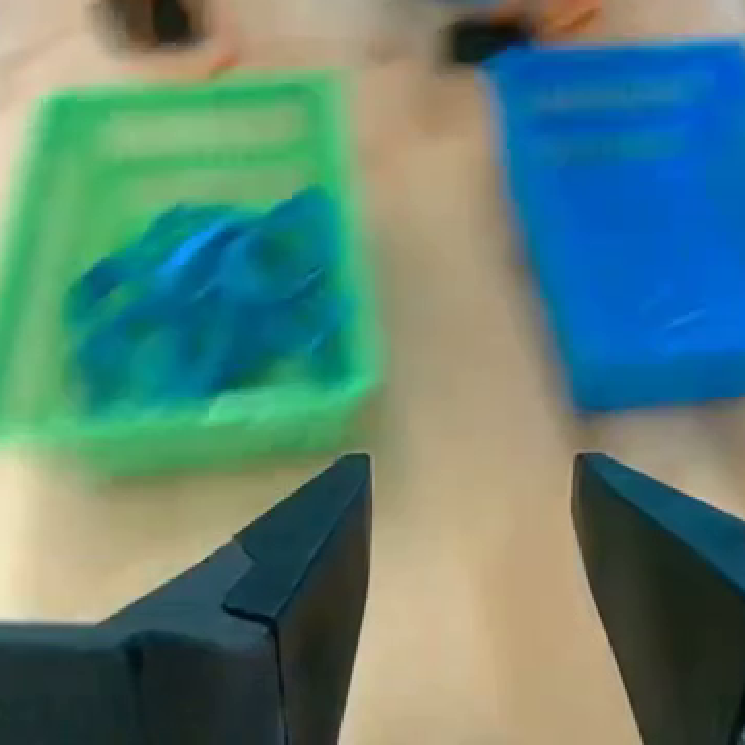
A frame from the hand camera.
Query: Moving the green basket seen at 239,141 away from the photo's centre by pulling: which side is the puller on, left or right?
Result: Left
Query: To move the green basket seen at 239,141 toward the frame edge it is already nearest, should the wrist yaw left or right?
Result: Right
